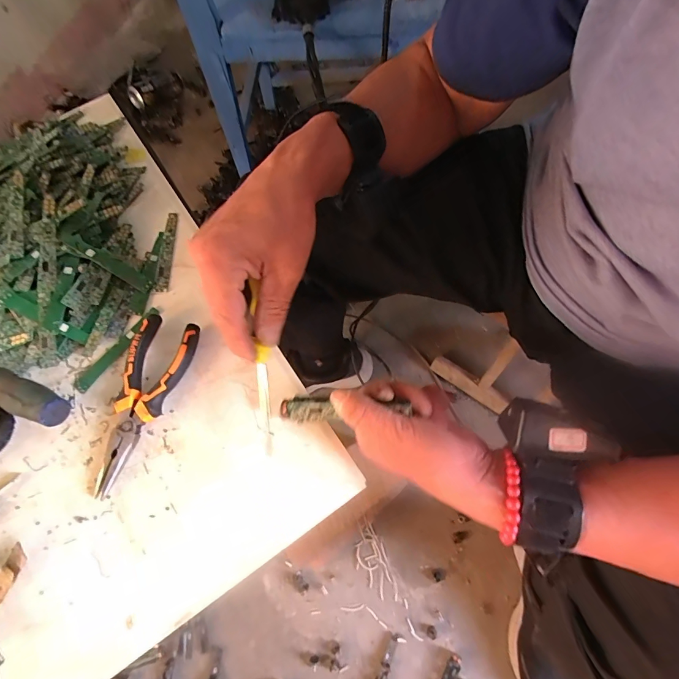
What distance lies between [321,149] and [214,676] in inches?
30.83

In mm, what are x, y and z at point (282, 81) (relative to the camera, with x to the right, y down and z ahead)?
(-130, -592, 847)

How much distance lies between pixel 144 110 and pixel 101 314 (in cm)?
82.0

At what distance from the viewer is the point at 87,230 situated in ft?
1.25

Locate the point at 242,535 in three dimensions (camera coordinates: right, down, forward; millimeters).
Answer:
(-74, 150, 283)

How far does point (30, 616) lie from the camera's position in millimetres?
273

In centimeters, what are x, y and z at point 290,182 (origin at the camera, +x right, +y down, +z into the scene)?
(-3.2, -10.1, 23.9)

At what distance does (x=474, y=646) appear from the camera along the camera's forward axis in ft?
1.92

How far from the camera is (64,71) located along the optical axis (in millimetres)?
910

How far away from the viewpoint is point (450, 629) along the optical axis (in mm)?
599

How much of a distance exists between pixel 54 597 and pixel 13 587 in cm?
3.1

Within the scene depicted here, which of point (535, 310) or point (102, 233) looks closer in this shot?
point (102, 233)

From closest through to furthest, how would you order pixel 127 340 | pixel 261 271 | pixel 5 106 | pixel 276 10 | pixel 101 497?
pixel 261 271 < pixel 101 497 < pixel 127 340 < pixel 276 10 < pixel 5 106

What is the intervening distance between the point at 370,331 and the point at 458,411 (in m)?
0.25

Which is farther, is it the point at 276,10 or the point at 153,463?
the point at 276,10

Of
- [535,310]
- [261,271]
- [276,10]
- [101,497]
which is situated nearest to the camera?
[261,271]

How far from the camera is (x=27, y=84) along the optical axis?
2.948 ft

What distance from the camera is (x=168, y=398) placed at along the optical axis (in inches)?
13.03

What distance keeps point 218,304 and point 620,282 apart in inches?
12.06

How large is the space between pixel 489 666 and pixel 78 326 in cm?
74.8

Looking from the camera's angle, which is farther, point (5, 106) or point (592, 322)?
point (5, 106)

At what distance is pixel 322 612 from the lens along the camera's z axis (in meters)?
0.62

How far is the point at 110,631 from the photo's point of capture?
0.27 m
